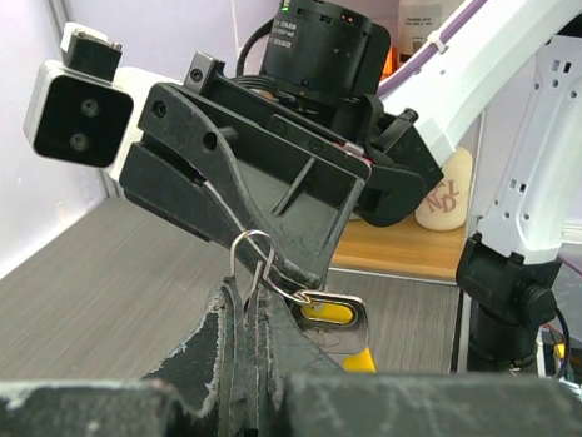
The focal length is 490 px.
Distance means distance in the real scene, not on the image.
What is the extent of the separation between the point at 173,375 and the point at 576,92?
0.426 m

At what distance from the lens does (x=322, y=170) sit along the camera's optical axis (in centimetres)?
20.5

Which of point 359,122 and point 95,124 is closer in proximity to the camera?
point 95,124

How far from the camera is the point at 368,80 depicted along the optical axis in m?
0.299

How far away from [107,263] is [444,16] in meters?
0.607

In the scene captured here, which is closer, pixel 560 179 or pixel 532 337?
pixel 560 179

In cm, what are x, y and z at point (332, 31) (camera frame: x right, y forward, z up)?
(2.2, 26.7, 9.9)

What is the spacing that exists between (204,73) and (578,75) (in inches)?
12.69

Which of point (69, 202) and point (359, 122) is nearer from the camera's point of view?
point (359, 122)

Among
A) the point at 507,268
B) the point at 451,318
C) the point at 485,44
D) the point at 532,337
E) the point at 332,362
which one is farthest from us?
the point at 451,318

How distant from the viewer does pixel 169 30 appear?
2.717 ft

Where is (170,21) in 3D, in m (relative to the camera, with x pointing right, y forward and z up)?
(-0.201, 0.820, 0.327)

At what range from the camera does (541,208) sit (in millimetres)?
447

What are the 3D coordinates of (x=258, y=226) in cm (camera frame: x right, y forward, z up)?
(-1.1, 16.1, -0.3)

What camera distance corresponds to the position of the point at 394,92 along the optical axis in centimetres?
34.4

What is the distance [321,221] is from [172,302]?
55.1cm

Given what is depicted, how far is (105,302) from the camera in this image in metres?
0.702

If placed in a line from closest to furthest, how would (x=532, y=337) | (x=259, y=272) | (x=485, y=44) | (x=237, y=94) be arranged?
(x=259, y=272) → (x=237, y=94) → (x=485, y=44) → (x=532, y=337)

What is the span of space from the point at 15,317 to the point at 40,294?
0.055 meters

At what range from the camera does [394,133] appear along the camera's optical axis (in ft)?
1.033

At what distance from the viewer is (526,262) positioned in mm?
459

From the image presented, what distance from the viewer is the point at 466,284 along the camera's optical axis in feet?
1.686

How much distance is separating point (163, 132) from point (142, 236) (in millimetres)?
697
